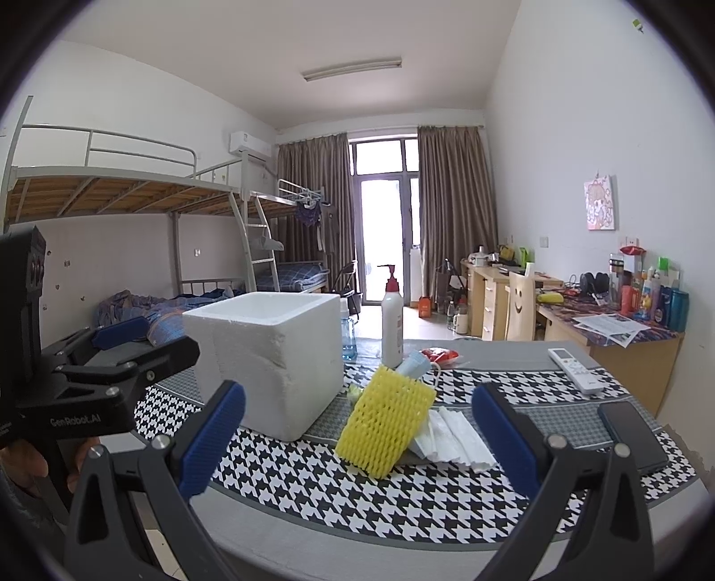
[INFO] depth order pixel [401, 209] vs pixel [505, 199] - farther: pixel [401, 209]
[INFO] pixel [296, 283] camera range: 3.37 metres
[INFO] distance from camera to pixel [347, 193]: 3.96 metres
[INFO] camera depth of pixel [346, 286]: 3.57 metres
[INFO] distance from pixel [414, 195] to pixel [296, 283]: 2.22 metres
[INFO] distance between pixel [401, 209] and pixel [346, 286]: 1.55 metres
[INFO] distance from camera to pixel [329, 233]: 4.08 metres
